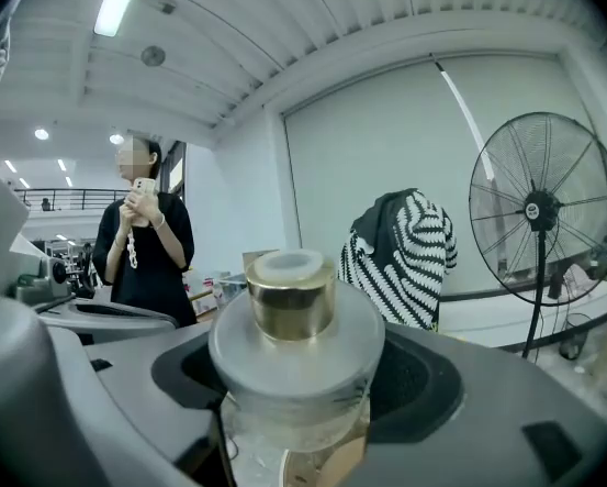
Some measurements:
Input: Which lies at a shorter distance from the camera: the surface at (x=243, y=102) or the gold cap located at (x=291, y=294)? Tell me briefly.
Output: Closer: the gold cap located at (x=291, y=294)
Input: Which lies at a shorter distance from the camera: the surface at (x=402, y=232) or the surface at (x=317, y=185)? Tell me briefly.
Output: Closer: the surface at (x=402, y=232)
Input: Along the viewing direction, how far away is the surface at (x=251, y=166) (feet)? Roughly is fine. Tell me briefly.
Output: Roughly 5 feet from the viewpoint.
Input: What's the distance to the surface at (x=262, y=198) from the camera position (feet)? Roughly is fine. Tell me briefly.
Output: The depth is 5 feet.
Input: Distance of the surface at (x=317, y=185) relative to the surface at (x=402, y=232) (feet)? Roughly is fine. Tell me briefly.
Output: ~3 feet
